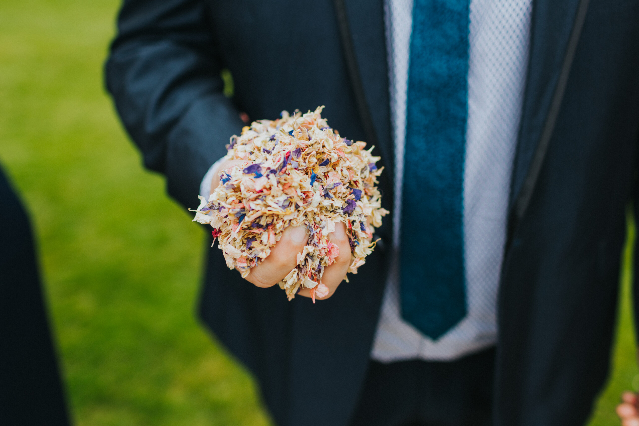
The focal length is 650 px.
### Estimate how far from the lens the dried flower petal confetti is.
46.5 cm

### Teleop here, how wide is the dried flower petal confetti so I can set the jaws?
14.0 cm

